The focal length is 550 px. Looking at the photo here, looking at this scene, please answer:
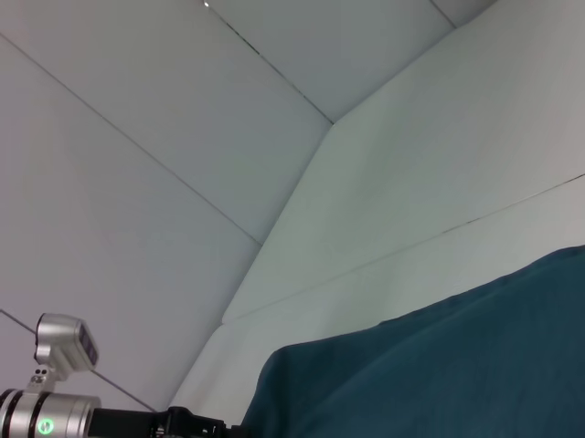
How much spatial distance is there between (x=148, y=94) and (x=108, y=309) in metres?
0.420

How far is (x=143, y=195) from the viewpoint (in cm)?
103.4

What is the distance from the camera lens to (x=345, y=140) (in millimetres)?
1159

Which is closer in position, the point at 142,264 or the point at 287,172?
the point at 142,264

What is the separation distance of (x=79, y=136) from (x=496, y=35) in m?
0.721

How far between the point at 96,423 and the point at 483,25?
840 millimetres

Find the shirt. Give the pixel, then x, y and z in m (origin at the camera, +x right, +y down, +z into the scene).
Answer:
(457,366), at (0.122, 0.111, 0.425)

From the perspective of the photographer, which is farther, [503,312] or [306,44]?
[306,44]

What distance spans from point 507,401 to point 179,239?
0.781m

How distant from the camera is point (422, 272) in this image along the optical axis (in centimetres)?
56.6

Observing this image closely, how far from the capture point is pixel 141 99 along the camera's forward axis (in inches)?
42.17

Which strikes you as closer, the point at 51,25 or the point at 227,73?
the point at 51,25

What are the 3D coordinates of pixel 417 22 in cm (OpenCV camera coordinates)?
(22.6, -37.8, 105.9)

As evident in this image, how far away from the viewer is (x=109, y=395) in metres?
0.917

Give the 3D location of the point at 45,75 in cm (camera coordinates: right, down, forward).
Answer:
(-44.5, -25.8, 98.6)

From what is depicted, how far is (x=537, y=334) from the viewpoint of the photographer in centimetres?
38.3

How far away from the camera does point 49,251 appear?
927mm

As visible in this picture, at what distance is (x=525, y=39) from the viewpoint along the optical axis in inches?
29.80
